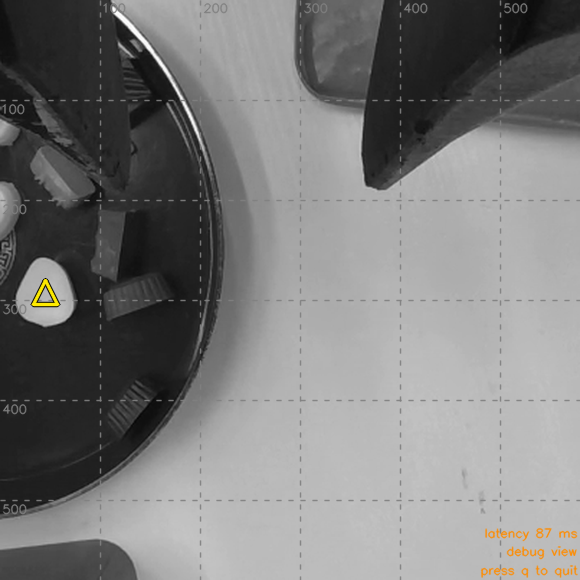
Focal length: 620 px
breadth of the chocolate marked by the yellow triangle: 3.2 centimeters.
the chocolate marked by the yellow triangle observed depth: 31.7 centimeters.
